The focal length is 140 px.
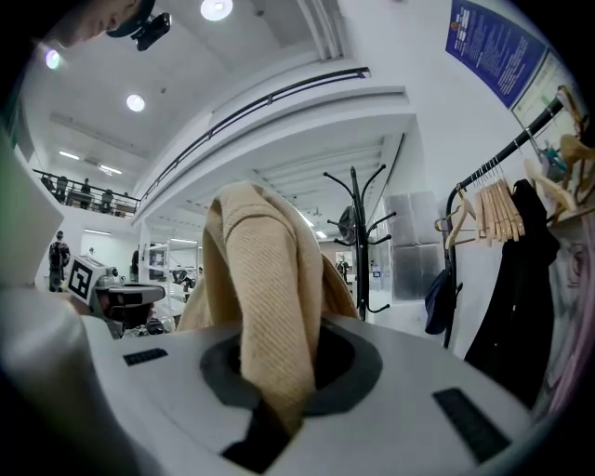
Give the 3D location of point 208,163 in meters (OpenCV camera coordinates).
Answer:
(-1.138, -0.979, 1.496)

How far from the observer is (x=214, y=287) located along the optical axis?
0.094 meters

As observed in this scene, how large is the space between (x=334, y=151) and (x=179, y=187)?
7.696ft

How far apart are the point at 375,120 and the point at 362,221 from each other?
0.969 m

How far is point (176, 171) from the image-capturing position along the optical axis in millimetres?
1730

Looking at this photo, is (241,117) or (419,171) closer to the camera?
(419,171)

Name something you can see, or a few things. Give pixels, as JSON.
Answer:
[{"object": "cloth", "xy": [266, 280]}]

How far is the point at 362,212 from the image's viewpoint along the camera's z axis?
614 mm

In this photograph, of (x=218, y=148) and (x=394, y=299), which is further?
(x=218, y=148)

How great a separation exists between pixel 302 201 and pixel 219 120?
8.506ft

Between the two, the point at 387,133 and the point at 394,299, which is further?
the point at 387,133

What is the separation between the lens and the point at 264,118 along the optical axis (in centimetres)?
110.1

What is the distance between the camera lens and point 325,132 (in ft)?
3.388

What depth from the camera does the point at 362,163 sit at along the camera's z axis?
1.774 metres

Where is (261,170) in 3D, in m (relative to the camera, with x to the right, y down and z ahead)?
(-0.534, -1.028, 1.938)

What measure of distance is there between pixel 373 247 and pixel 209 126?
3.981 meters

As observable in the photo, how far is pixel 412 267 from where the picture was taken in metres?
0.688

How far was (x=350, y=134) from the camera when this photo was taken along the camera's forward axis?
40.57 inches
